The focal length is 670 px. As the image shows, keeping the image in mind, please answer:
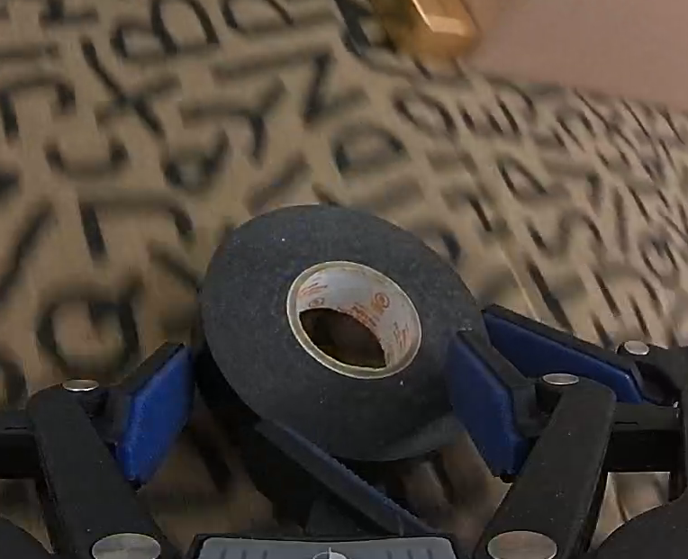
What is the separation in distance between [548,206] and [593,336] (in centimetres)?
6.1

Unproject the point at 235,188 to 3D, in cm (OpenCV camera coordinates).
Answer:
(-3.5, -2.9, 21.3)

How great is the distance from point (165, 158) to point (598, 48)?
8.92 inches

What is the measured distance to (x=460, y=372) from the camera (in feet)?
0.45

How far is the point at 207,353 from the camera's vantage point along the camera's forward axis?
148 millimetres

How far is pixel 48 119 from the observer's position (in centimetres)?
19.2

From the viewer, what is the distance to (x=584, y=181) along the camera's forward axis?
302 millimetres

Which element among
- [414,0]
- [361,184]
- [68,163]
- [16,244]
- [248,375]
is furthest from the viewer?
[414,0]

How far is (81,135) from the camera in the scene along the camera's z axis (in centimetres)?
19.5

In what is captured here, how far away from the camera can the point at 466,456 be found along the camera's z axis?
19.7cm

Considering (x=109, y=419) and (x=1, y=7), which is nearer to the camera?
(x=109, y=419)

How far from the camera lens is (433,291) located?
0.567 ft

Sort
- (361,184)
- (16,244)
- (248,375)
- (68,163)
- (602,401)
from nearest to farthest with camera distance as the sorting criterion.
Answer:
(602,401) < (248,375) < (16,244) < (68,163) < (361,184)

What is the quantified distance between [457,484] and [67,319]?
0.12 meters

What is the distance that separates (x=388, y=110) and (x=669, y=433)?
0.659ft

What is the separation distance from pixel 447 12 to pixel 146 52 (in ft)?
0.45

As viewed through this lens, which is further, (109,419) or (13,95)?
(13,95)

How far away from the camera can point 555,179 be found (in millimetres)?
291

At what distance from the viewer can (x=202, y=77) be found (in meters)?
0.23

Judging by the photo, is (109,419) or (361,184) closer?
(109,419)

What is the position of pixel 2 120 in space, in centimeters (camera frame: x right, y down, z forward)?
(-10.5, -4.6, 18.3)

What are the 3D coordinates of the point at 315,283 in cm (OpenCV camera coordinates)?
(-0.7, 0.1, 16.5)

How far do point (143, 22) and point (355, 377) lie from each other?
0.16m
